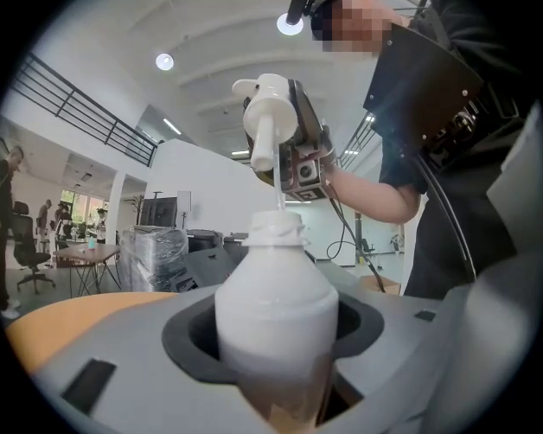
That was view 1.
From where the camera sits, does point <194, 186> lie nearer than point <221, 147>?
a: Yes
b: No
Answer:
a
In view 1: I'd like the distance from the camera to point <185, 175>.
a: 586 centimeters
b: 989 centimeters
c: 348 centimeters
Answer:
c
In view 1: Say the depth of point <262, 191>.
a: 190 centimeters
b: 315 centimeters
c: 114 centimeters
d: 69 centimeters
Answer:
b
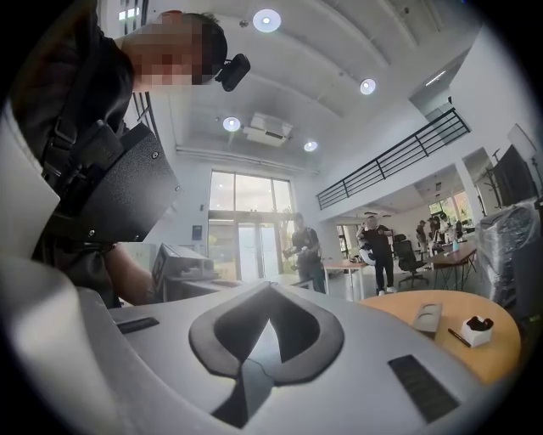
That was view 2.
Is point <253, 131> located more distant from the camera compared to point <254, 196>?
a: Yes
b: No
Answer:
b
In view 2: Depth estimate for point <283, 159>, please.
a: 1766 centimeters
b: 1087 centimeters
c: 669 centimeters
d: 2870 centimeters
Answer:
c
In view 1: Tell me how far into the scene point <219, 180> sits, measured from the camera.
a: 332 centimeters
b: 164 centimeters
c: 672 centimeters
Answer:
a
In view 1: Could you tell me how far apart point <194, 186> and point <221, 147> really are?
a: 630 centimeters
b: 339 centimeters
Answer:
a
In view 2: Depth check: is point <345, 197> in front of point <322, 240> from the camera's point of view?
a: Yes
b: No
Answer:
a
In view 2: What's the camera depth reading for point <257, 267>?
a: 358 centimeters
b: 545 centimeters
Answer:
b
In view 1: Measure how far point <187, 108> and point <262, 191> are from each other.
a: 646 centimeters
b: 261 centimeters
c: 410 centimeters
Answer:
a
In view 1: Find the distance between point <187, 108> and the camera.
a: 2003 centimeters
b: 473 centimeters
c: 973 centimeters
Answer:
b
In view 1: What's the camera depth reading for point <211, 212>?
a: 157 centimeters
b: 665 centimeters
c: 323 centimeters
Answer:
c
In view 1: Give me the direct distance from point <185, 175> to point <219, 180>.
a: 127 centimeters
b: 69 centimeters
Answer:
a
